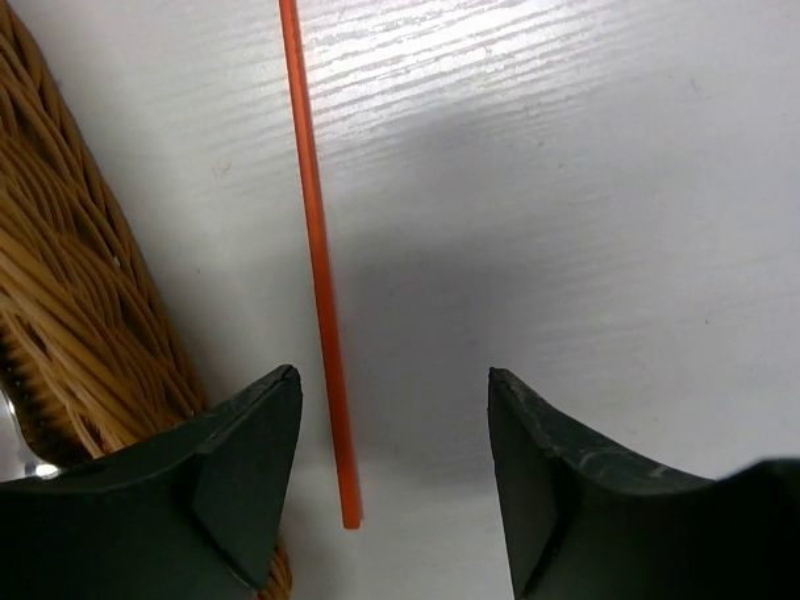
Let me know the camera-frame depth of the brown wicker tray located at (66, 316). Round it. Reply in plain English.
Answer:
Approximately 13 cm.
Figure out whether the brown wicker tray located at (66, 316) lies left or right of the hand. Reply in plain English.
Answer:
Left for the brown wicker tray located at (66, 316).
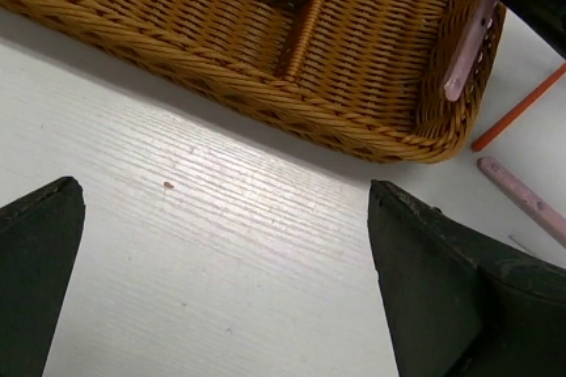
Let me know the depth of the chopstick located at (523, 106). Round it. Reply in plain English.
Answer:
Approximately 42 cm.
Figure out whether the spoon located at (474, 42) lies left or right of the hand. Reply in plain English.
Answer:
Right for the spoon located at (474, 42).
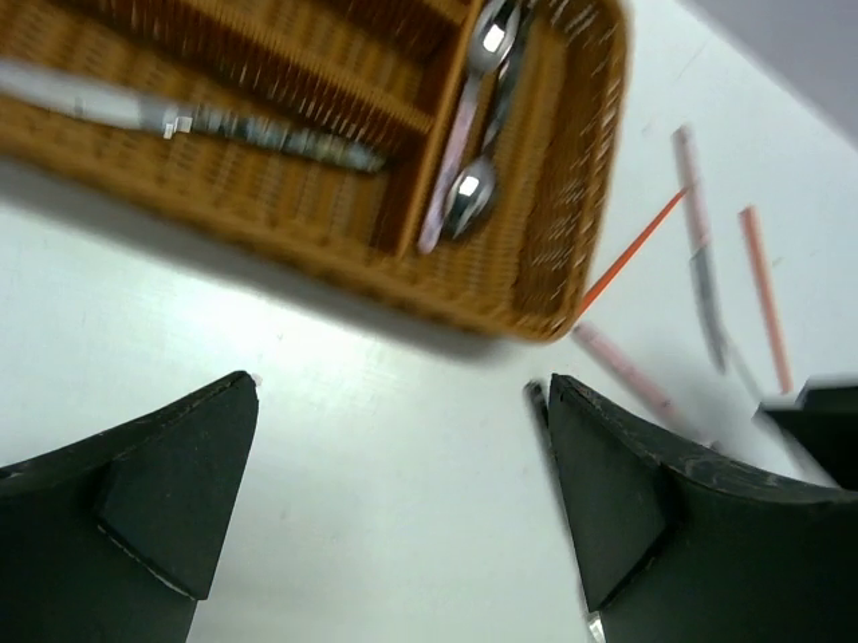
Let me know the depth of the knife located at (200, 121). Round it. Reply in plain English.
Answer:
Approximately 30 cm.
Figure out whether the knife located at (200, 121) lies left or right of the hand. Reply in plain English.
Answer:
Left for the knife located at (200, 121).
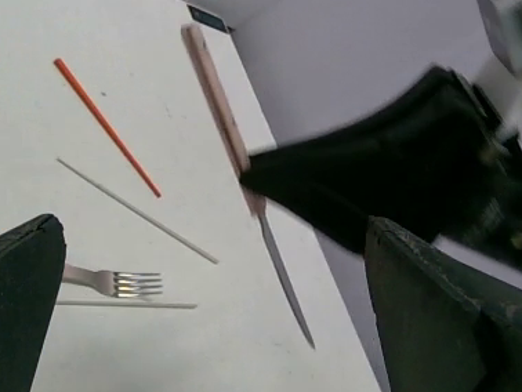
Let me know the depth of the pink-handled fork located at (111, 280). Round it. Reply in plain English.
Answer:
Approximately 51 cm.
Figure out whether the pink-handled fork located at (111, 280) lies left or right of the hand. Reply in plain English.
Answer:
Left for the pink-handled fork located at (111, 280).
